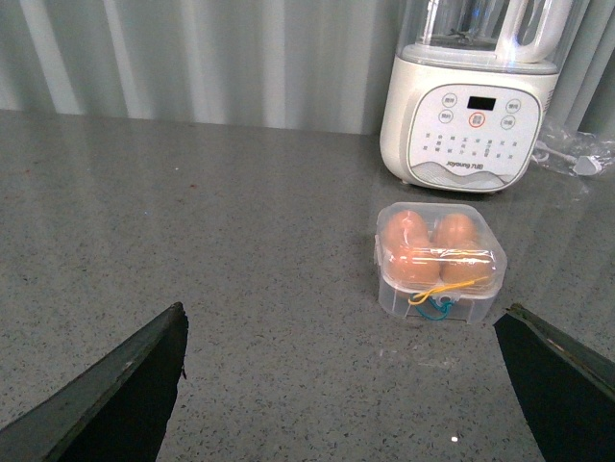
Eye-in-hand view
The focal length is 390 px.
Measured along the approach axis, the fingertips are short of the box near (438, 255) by 18 centimetres.
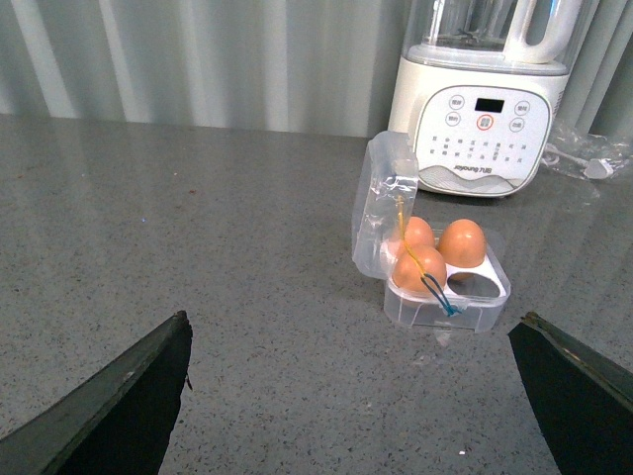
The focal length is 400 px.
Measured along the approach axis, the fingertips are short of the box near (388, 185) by 17 centimetres.
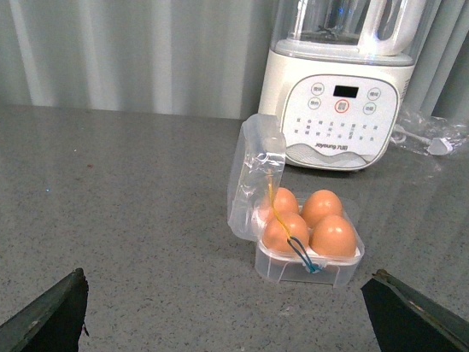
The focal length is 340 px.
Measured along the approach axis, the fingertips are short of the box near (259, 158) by 17 centimetres.
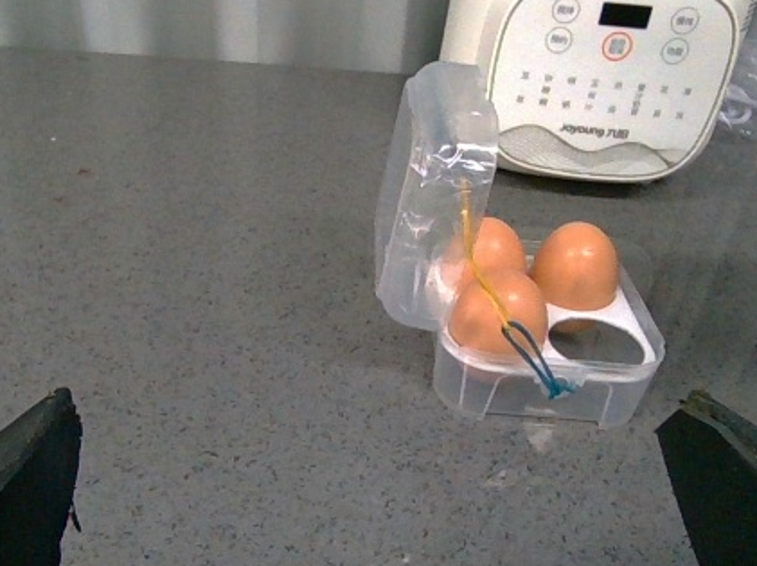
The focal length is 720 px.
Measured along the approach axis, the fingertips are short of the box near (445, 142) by 17 centimetres.
